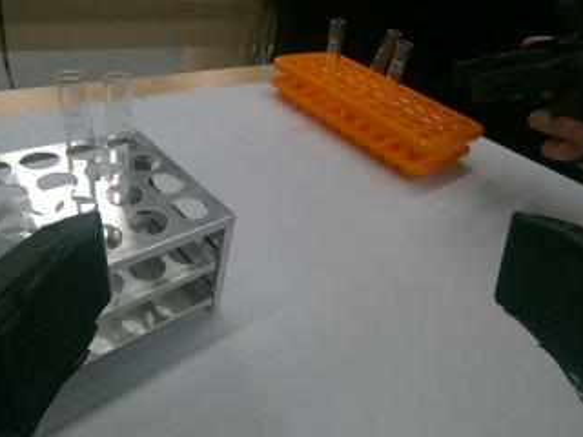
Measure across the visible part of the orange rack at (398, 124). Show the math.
Physical size: about 24.6 cm
Opposite edges: (276, 62), (458, 158)
Size in the image = sqrt((458 - 276)^2 + (158 - 62)^2) = 206 px
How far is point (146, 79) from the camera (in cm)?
54.4
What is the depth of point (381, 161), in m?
0.440
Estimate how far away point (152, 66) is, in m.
2.200
